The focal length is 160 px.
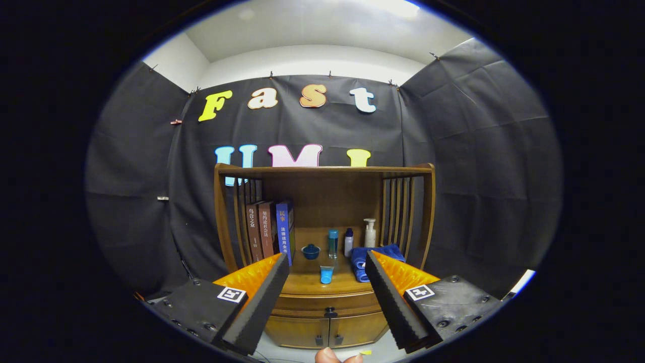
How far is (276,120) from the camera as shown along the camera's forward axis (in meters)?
1.03

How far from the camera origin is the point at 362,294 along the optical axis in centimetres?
35.0

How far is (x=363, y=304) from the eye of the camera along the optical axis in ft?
1.15

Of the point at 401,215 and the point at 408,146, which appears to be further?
the point at 408,146

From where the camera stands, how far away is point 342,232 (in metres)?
0.69

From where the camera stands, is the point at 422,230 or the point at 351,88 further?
the point at 351,88

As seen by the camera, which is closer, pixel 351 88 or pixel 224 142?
pixel 224 142

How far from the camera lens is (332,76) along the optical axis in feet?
3.68

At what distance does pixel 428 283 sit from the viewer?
7.1cm

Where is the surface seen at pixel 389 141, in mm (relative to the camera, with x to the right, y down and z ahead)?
(458, -385, 1095)

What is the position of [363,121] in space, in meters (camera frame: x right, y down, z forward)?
(0.274, -0.561, 1.096)

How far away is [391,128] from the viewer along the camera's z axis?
3.643ft

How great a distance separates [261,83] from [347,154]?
1019 millimetres

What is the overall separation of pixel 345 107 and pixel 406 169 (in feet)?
3.18

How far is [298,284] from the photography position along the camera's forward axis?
16.00 inches

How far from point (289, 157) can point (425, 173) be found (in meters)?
0.82

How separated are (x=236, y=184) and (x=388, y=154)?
990mm

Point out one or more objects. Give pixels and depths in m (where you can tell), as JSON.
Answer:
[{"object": "white pump bottle", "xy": [370, 232], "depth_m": 0.611}, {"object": "small blue cup", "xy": [326, 275], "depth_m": 0.444}, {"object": "shelf roof", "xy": [322, 170], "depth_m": 0.352}, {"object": "folded blue towel", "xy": [360, 261], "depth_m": 0.441}, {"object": "dark blue lidded bowl", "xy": [310, 251], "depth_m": 0.582}, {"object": "small dark knob", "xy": [329, 313]}]
